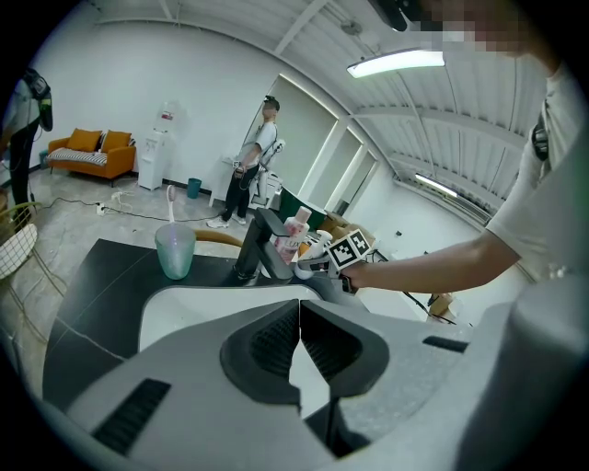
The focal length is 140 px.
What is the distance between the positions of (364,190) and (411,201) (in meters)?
1.69

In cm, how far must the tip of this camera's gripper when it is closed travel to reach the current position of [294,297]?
29.8

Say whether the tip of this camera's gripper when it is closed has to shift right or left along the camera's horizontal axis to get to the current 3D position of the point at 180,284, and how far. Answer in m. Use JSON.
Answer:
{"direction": "left", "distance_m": 0.249}

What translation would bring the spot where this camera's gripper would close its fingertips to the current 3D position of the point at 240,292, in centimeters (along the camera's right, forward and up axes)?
(-13.9, 19.1, -8.5)

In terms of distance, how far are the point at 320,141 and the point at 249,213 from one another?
2135 millimetres

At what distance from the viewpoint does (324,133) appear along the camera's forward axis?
100.86 inches

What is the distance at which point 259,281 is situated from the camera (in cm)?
34.7

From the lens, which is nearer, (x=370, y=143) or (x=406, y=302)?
(x=406, y=302)

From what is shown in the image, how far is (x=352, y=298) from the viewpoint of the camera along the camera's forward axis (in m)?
0.48

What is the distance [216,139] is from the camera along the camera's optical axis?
1.81m

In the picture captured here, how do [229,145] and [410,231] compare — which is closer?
[229,145]

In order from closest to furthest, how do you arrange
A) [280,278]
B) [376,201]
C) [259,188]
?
[280,278] → [259,188] → [376,201]

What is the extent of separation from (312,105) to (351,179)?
6.698 ft

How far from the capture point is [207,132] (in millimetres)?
1681

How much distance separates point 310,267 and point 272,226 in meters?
0.18

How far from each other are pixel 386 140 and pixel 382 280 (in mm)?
3976

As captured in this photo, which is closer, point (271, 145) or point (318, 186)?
point (271, 145)

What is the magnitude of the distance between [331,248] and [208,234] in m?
0.47

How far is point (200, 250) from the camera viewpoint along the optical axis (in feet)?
3.97

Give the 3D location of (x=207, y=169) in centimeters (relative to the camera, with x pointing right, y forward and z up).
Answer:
(-151.0, 201.4, 109.5)

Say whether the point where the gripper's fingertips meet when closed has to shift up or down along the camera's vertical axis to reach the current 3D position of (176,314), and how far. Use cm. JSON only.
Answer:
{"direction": "down", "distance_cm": 9.9}

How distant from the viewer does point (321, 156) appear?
2.76 metres

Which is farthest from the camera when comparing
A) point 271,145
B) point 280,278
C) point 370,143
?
point 370,143

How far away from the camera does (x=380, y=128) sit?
7.815 ft

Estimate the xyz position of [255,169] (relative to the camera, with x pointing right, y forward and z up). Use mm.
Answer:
(-488, 1546, 771)

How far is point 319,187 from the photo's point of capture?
10.660 feet

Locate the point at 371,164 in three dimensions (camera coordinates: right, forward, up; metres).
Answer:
(2.162, 3.468, 2.005)
